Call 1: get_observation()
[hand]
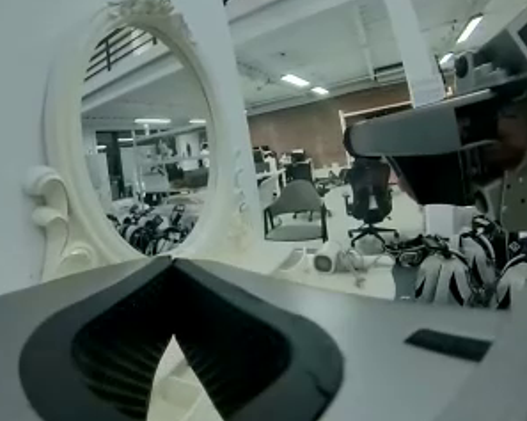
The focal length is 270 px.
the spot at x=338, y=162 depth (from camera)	241.4in.
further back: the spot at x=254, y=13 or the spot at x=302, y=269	The spot at x=254, y=13.
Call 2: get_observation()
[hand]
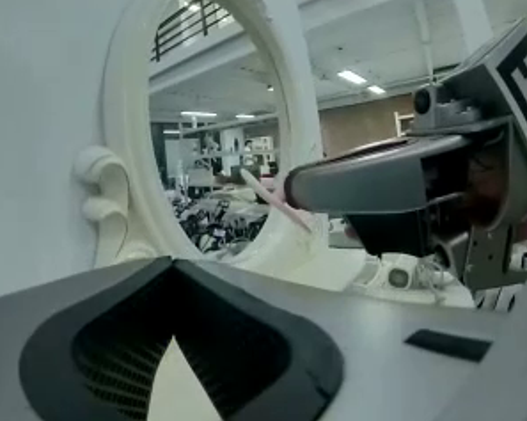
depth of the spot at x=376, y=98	227.3in.
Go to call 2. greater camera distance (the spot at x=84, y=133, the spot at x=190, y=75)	The spot at x=190, y=75.
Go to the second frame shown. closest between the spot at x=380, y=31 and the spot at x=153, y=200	The spot at x=153, y=200.
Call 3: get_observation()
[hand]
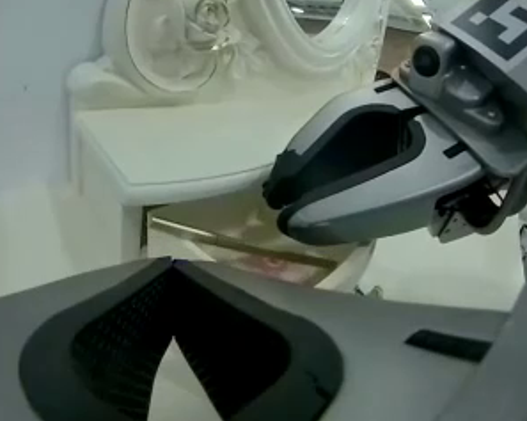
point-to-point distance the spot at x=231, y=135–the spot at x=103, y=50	5.7in.
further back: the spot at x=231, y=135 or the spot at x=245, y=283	The spot at x=231, y=135.
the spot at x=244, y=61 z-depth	11.6in.
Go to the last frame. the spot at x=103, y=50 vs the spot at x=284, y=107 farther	The spot at x=284, y=107.
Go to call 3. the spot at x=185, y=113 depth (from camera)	9.8in.
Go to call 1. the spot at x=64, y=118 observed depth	13.0in.
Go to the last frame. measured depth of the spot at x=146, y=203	5.4in.
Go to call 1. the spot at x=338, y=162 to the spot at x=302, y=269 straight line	222.7in.
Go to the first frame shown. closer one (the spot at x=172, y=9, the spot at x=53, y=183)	The spot at x=53, y=183.
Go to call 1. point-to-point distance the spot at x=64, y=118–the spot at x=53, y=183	4.4in.
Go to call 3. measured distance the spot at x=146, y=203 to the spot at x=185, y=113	5.8in.
